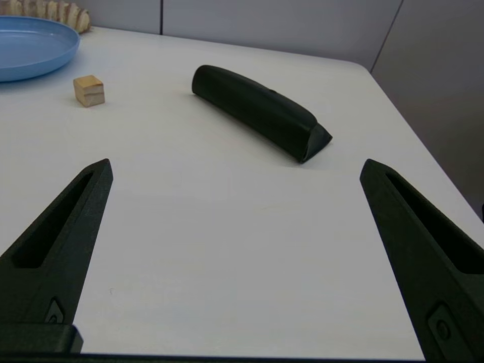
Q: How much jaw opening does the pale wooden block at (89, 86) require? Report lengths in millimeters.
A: 34 millimeters.
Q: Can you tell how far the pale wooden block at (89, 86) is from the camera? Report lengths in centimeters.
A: 36.9 centimeters.
